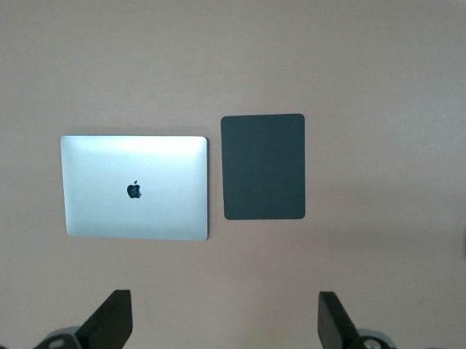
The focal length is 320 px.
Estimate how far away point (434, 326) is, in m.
0.657
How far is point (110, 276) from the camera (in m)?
0.689
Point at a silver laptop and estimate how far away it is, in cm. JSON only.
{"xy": [131, 186], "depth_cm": 65.4}
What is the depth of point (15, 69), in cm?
64.3
